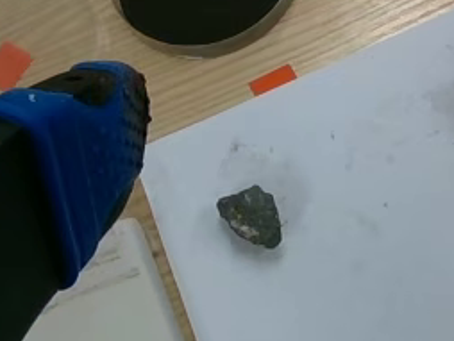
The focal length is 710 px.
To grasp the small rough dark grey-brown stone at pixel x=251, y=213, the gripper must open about 1.7 cm.
